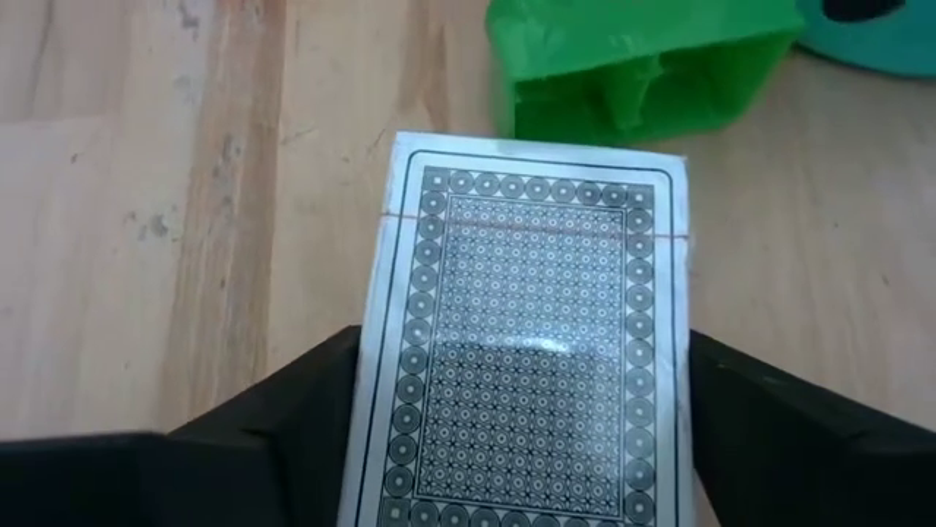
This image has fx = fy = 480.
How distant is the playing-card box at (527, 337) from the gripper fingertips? 1.9 cm
